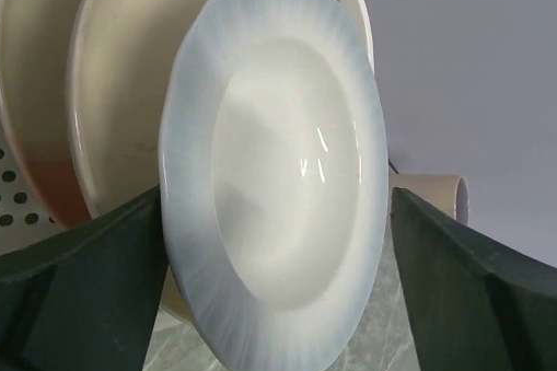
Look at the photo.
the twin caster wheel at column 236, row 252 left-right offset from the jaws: Twin caster wheel not visible.
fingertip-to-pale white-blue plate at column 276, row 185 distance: 6.8 cm.
